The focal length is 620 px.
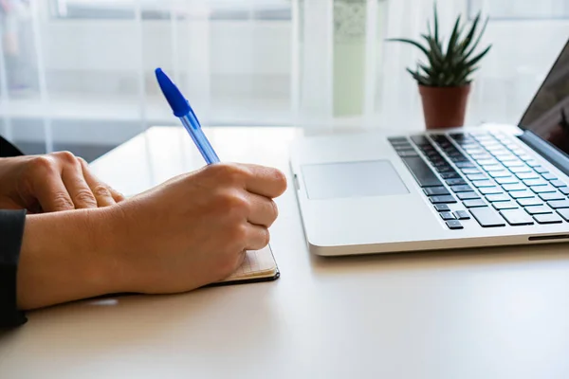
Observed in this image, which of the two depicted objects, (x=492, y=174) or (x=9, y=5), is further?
(x=9, y=5)

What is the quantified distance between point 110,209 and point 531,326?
1.14ft

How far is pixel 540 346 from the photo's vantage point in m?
0.44

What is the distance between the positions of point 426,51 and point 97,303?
717mm

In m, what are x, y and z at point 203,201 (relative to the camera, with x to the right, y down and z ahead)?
(-0.07, 0.01, 0.52)

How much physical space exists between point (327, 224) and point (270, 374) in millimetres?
226

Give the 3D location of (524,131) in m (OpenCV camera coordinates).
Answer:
(0.34, -0.08, 0.89)

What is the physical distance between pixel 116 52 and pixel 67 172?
1094mm

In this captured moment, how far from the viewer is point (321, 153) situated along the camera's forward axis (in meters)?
0.87

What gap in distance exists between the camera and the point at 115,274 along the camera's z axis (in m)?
0.51

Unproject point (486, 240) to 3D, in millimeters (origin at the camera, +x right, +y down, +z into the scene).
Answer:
(186, 47, 573)

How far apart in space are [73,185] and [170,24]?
41.1 inches

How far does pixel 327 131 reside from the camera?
115 cm

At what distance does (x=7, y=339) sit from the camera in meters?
0.47

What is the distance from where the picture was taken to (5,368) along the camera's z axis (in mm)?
433

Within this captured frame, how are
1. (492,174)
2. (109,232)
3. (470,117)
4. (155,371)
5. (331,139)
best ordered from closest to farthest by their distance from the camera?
(155,371)
(109,232)
(492,174)
(331,139)
(470,117)

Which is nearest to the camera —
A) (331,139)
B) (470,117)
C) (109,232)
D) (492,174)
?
(109,232)

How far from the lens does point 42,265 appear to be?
491 mm

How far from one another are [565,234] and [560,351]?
0.18 metres

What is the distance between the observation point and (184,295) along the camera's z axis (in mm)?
523

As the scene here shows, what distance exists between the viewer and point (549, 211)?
1.99 ft

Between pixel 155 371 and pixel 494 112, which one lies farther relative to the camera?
pixel 494 112

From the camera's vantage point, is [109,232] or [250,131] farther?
[250,131]
